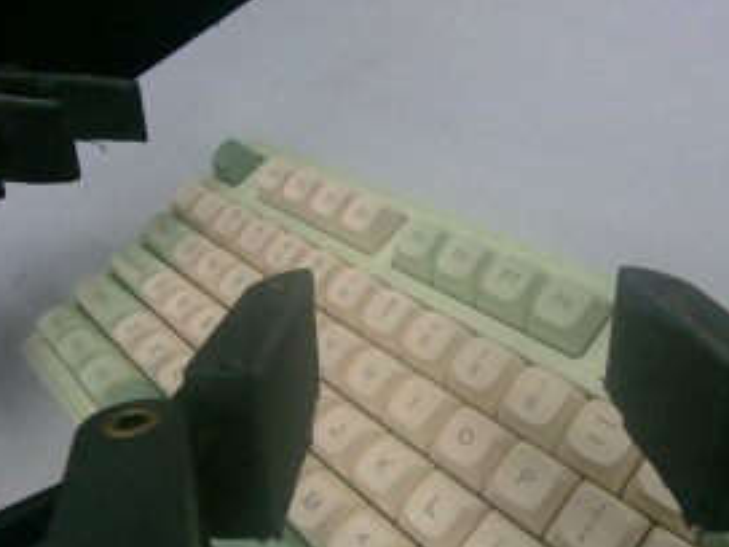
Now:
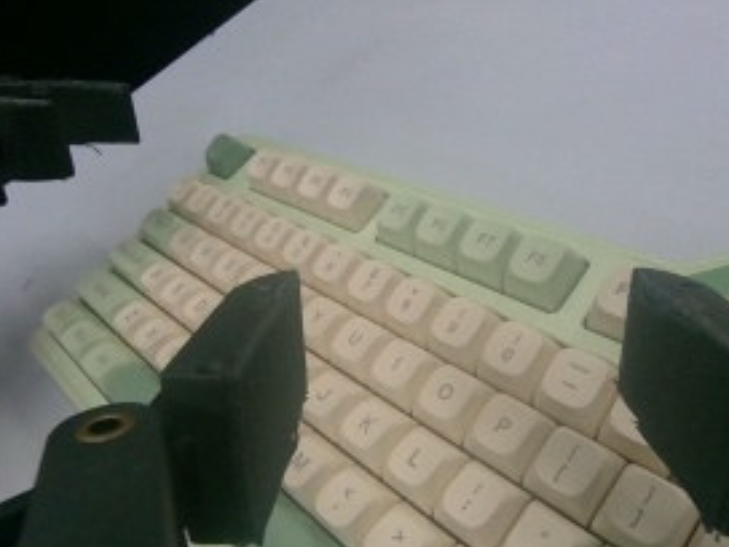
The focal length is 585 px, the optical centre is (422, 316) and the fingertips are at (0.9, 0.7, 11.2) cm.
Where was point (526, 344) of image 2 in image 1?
[552, 392]
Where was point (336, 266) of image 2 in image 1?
[351, 292]
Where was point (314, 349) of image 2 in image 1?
[327, 379]
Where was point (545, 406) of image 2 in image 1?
[568, 458]
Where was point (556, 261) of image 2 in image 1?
[583, 306]
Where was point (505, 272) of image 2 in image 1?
[529, 312]
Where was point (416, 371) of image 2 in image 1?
[435, 412]
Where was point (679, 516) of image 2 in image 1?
out of view
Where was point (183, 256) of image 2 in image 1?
[188, 267]
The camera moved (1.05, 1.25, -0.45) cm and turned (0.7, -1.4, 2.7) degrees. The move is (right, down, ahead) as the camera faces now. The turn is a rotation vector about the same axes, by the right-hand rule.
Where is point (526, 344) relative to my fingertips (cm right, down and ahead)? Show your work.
In image 1: (552, 392)
Lens distortion: small
Corrected for the turn = (552, 392) rotated by (-0.7, 1.4, -2.7) degrees = (571, 393)
Disparity in y = 393 - 344 = 49 px
Pixels from centre = 393 - 316 = 77 px
Depth = (focal length · move down - pixels from centre · move ahead) / disparity = (585 · 1.25 - 77 · (-0.45)) / 49 = (731.25 - (-34.65)) / 49 = 765.9 / 49 = 15.6 cm
Right of the camera = (x - centre x) · depth / focal length = (526 - 422) · 15.6 / 585 = 2.8 cm
Down from the camera = (y - centre y) · depth / focal length = (344 - 316) · 15.6 / 585 = 0.7 cm
Offset = (right, down, depth) - fingertips = (2.8, 0.7, 15.6) - (0.9, 0.7, 11.2) = (1.9, 0.0, 4.4) cm
Between the fingers? no
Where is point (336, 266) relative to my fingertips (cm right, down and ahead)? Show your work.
In image 1: (351, 292)
Lens distortion: small
Corrected for the turn = (351, 292) rotated by (-0.7, 1.4, -2.7) degrees = (365, 302)
Disparity in y = 302 - 266 = 36 px
Pixels from centre = 302 - 316 = -14 px
Depth = (focal length · move down - pixels from centre · move ahead) / disparity = (585 · 1.25 - (-14) · (-0.45)) / 36 = (731.25 - 6.3) / 36 = 724.95 / 36 = 20.1 cm
Right of the camera = (x - centre x) · depth / focal length = (336 - 422) · 20.1 / 585 = -3.0 cm
Down from the camera = (y - centre y) · depth / focal length = (266 - 316) · 20.1 / 585 = -1.7 cm
Offset = (right, down, depth) - fingertips = (-3.0, -1.7, 20.1) - (0.9, 0.7, 11.2) = (-3.9, -2.4, 8.9) cm
Between the fingers? no
